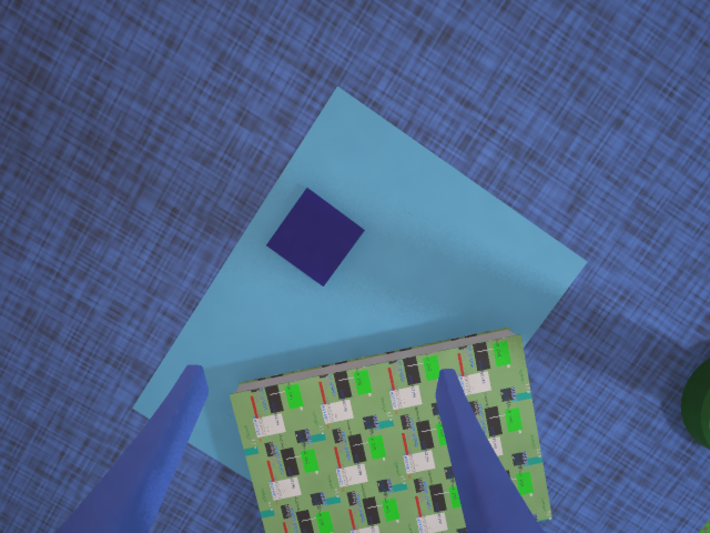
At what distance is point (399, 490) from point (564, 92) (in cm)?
32.9

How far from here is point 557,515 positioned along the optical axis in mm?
313

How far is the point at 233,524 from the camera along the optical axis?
0.314 metres

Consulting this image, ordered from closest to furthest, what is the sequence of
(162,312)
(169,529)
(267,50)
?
(267,50) → (162,312) → (169,529)

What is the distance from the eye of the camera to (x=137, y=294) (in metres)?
0.292

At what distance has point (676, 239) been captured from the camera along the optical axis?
0.287m

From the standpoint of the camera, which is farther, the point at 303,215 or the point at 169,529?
the point at 169,529

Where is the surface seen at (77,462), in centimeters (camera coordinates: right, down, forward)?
(-23.3, 16.4, 30.8)

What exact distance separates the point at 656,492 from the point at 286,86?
0.449 meters

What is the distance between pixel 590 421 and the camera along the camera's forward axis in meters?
0.303

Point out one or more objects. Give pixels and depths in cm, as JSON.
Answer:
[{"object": "book", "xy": [385, 438], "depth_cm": 28.2}, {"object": "tile", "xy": [315, 237], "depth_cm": 28.1}]

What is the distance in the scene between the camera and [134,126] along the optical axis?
278mm

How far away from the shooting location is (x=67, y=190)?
0.284 m

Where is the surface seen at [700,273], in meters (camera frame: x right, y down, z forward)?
(0.274, 0.006, 0.290)

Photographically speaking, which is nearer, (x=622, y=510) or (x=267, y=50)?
(x=267, y=50)

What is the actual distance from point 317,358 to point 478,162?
0.652 feet

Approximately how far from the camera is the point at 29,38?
272 millimetres

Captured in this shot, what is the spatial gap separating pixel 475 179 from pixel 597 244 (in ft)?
0.360
